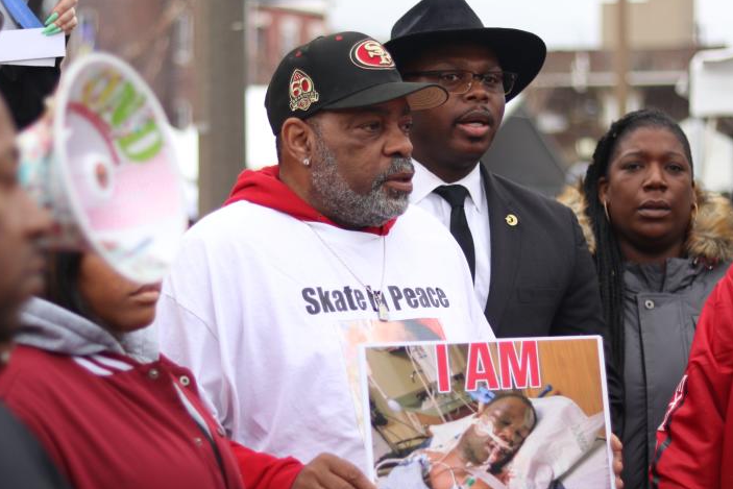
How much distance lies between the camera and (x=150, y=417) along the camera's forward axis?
7.29 ft

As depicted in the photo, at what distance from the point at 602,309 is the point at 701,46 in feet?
151

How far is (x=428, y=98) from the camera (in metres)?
3.52

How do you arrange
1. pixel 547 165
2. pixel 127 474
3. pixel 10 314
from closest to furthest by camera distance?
pixel 10 314, pixel 127 474, pixel 547 165

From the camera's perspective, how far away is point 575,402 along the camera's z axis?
9.49 feet

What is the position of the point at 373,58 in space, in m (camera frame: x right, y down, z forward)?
(0.02, -0.50, 3.22)

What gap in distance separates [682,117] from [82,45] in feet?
60.7

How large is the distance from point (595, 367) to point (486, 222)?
0.99 meters

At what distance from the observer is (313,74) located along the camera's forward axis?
3239mm

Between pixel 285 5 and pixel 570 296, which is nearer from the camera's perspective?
pixel 570 296

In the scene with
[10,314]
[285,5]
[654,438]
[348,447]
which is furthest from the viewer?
[285,5]

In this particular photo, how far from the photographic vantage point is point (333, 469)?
8.50ft

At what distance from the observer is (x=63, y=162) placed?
1.44 metres

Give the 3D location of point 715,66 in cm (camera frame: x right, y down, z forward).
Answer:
(269, -137, 920)

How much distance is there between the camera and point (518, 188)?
397cm

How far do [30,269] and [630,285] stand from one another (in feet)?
9.58

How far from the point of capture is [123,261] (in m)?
1.55

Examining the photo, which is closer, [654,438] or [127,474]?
[127,474]

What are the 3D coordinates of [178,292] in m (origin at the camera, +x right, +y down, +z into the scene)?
(-0.46, 0.12, 2.95)

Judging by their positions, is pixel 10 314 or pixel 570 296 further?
pixel 570 296

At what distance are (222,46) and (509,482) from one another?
2899 millimetres

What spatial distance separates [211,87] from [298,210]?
206cm

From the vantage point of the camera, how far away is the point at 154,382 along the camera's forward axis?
2.31 m
